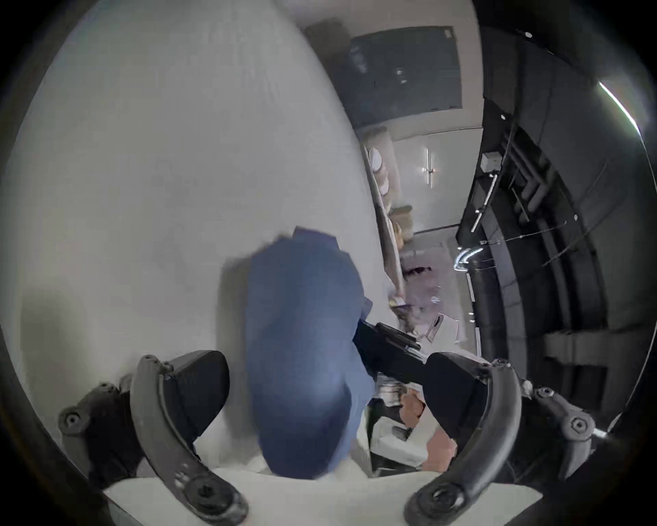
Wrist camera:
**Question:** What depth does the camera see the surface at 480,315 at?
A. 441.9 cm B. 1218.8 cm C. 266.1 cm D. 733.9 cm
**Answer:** A

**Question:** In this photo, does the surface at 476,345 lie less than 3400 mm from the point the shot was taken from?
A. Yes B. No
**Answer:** B

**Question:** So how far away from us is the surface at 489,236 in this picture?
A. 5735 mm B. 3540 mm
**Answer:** B

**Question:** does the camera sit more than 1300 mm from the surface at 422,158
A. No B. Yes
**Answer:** B

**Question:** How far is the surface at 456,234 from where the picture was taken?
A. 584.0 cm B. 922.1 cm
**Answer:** A

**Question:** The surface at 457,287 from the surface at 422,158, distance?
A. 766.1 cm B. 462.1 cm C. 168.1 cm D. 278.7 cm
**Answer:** B

